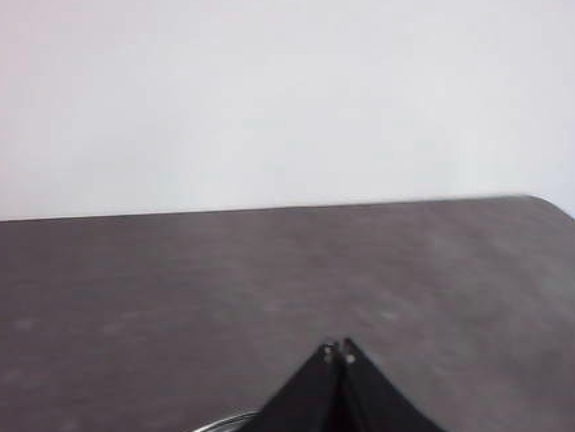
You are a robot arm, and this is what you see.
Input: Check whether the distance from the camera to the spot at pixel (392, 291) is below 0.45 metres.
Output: No
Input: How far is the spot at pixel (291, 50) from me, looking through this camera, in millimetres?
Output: That's 816 millimetres.
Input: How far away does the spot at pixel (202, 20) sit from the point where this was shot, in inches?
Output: Depth: 29.6 inches.
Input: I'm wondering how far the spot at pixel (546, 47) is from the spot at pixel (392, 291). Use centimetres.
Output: The distance is about 51.3 centimetres.
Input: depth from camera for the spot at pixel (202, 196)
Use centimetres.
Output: Close to 89.6 centimetres.
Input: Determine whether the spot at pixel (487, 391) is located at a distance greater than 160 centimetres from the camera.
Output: No
